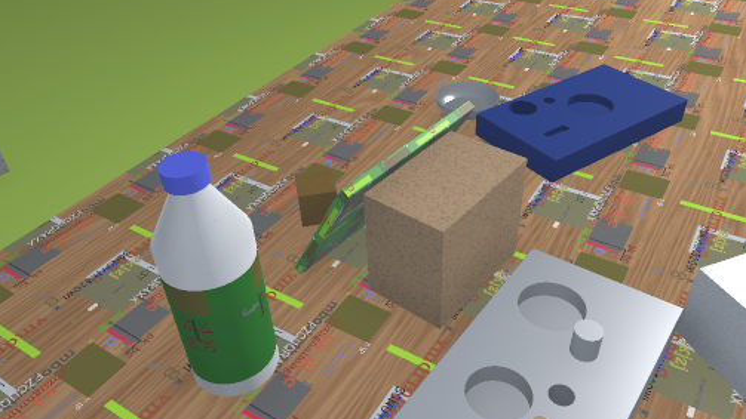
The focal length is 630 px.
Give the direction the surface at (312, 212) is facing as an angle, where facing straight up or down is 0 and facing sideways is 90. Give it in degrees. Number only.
90
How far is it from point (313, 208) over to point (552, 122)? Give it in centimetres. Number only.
29.4
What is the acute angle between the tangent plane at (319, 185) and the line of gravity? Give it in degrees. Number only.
89
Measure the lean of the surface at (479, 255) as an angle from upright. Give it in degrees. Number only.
0
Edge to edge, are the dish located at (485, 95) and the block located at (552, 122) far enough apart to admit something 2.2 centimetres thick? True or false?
false
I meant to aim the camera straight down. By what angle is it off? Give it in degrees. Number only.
52
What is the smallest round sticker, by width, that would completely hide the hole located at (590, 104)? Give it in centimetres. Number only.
5.3
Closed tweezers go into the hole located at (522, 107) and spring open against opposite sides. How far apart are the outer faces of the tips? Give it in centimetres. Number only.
3.4
